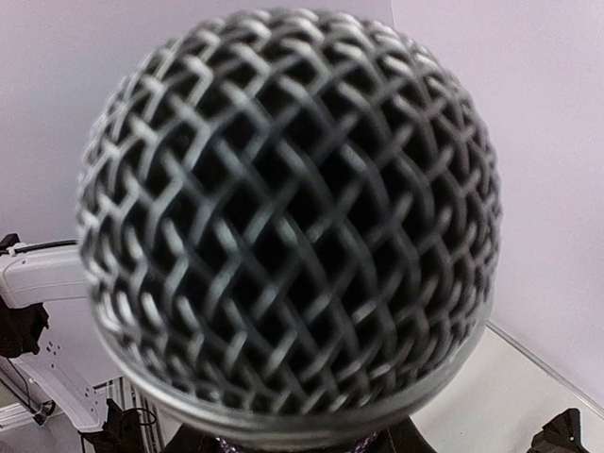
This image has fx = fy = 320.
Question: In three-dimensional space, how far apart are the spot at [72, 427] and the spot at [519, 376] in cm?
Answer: 95.7

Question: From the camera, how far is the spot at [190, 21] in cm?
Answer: 42.2

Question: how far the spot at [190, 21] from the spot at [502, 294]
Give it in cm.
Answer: 77.3

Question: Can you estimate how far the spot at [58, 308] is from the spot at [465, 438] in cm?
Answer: 78.2

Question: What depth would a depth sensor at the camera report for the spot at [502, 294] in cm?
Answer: 57.4

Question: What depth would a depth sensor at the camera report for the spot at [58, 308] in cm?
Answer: 50.6

